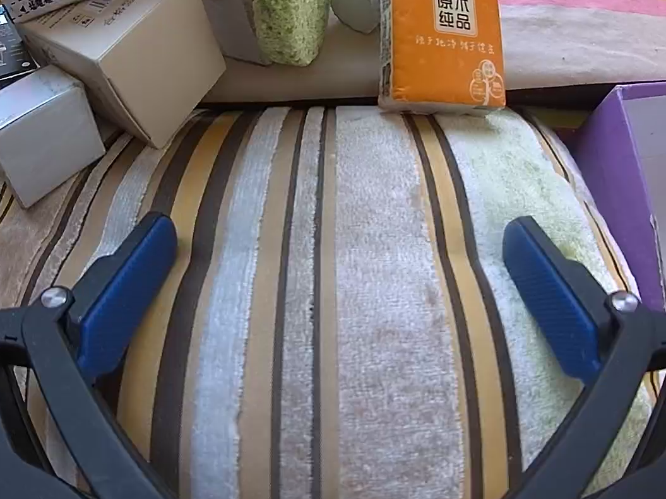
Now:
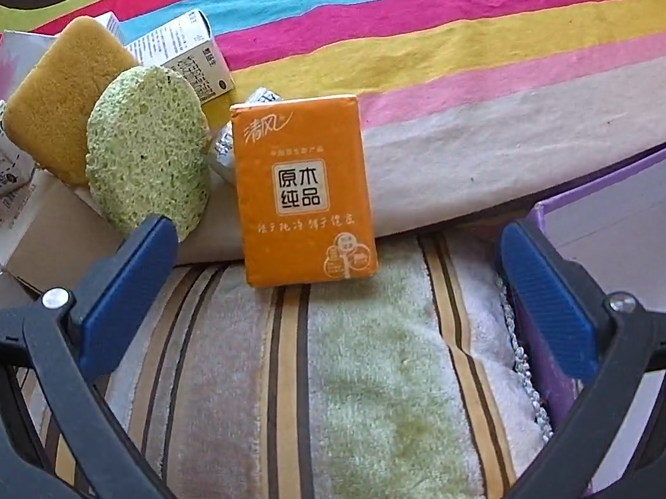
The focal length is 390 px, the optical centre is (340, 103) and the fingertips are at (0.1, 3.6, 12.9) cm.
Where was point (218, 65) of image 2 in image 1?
out of view
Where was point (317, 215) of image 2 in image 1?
[467, 38]
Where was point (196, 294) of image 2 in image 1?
[314, 123]
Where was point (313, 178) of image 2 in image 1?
[465, 7]
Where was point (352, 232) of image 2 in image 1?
[492, 61]
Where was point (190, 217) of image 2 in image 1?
[315, 44]
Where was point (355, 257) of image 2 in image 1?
[493, 84]
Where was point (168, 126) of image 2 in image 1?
out of view
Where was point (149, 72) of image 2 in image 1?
out of view
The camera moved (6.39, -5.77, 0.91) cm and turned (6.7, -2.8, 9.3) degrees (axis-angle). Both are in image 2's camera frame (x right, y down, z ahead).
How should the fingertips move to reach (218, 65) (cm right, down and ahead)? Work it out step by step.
In image 1: out of view, so can't triangulate
Depth by eye ≈ 21.7 cm
Right of the camera ≈ -7.1 cm
Down from the camera ≈ -2.2 cm
Offset = (right, down, depth) - fingertips = (-7.1, -2.2, 21.7) - (0.1, 3.6, 12.9) = (-7.2, -5.8, 8.8) cm
Would closing now pinch that exact spot? no
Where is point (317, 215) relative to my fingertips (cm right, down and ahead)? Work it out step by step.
In image 1: (467, 38)
Lens distortion: small
With the camera's turn undone = (467, 38) rotated by (-6.7, 2.8, -9.3) degrees = (478, 62)
Disparity in x = 478 - 317 = 161 px
Pixels from centre = 478 - 340 = 138 px
Depth = (focal length · move right - pixels from centre · move ahead) / disparity = (390 · 6.39 - 138 · 0.91) / 161 = (2492.1 - 125.58) / 161 = 2366.52 / 161 = 14.7 cm
Right of the camera = (x - centre x) · depth / focal length = (317 - 340) · 14.7 / 390 = -0.9 cm
Down from the camera = (y - centre y) · depth / focal length = (215 - 103) · 14.7 / 390 = 4.2 cm
Offset = (right, down, depth) - fingertips = (-0.9, 4.2, 14.7) - (0.1, 3.6, 12.9) = (-1.0, 0.6, 1.8) cm
Would closing now pinch that exact spot? no
